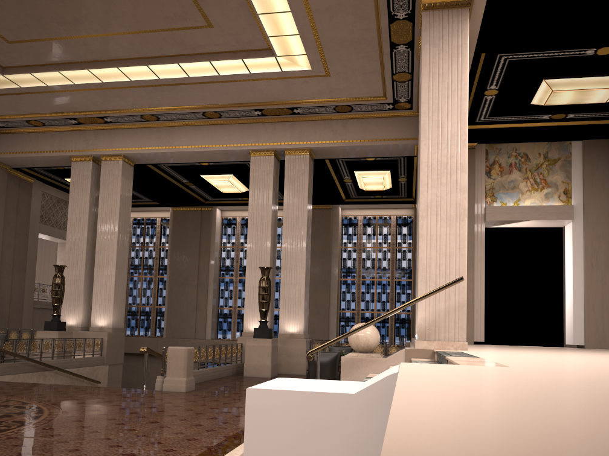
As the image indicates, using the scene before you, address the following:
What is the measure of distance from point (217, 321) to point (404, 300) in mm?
7962

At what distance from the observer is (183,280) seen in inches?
889

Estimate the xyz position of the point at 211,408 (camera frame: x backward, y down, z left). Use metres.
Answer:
(-7.60, 2.65, 1.37)

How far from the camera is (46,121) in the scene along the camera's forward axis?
650 inches

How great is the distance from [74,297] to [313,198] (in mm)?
9472

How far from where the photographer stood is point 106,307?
51.6 ft

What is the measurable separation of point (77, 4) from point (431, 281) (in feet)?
28.8

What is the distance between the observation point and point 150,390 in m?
9.46

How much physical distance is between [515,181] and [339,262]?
9.22 metres

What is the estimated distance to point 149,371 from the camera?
22414mm

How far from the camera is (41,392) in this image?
8.74 m

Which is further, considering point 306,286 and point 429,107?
point 306,286

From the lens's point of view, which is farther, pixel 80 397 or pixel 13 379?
pixel 13 379

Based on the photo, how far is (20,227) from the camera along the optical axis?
18757 mm

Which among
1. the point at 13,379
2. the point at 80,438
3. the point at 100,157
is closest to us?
the point at 80,438

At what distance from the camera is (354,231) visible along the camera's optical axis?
22.3 metres

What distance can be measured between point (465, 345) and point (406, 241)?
14401 millimetres

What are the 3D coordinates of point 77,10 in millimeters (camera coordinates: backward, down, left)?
(-11236, -4329, 4558)

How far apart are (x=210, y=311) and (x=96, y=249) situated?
278 inches

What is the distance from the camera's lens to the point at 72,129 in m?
16.9

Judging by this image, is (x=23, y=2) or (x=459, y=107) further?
(x=23, y=2)

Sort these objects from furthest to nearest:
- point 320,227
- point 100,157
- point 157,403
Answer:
point 320,227 > point 100,157 > point 157,403

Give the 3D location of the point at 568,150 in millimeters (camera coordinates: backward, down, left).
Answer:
(-14185, -2003, -6894)
